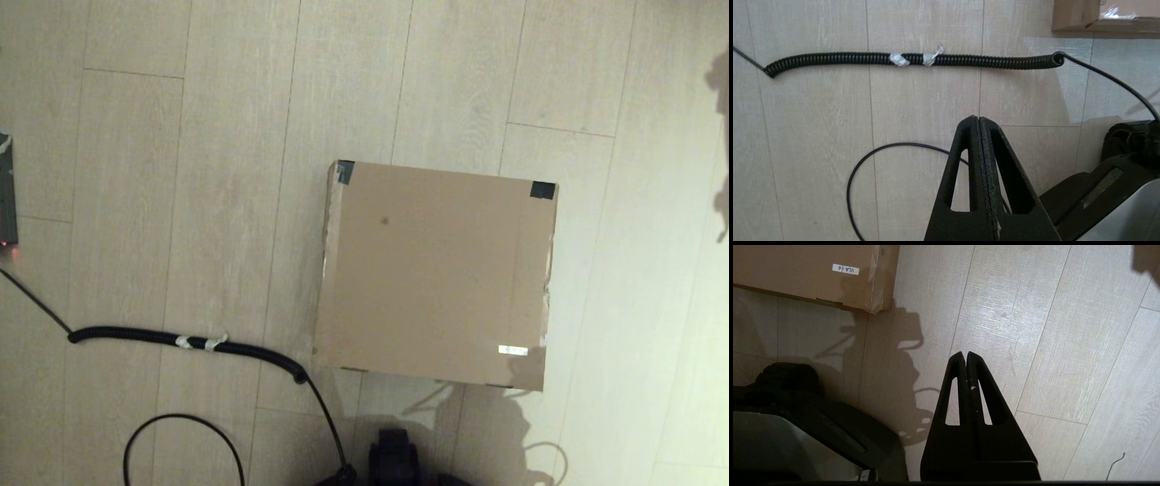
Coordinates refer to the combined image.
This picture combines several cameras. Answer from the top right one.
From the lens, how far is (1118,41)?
0.494m

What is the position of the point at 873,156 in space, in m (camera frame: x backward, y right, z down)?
(-0.563, -0.143, 0.071)

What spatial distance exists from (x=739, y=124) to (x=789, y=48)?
18.9 centimetres

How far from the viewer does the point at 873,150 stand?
559 mm

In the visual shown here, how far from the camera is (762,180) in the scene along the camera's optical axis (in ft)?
1.926

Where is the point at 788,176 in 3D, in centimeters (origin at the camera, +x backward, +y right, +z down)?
(-58.2, -32.2, 11.5)

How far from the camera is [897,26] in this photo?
503 mm

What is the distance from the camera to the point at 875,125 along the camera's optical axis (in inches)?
21.58

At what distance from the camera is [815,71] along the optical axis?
0.527 meters

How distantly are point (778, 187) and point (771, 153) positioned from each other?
75 mm

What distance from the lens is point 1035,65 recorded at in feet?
1.539

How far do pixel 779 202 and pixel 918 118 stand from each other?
349mm

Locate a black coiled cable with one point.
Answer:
(914,60)

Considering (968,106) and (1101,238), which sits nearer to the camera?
(1101,238)

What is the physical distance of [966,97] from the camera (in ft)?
1.733

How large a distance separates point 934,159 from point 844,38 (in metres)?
0.272

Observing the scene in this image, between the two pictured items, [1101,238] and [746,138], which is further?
[746,138]
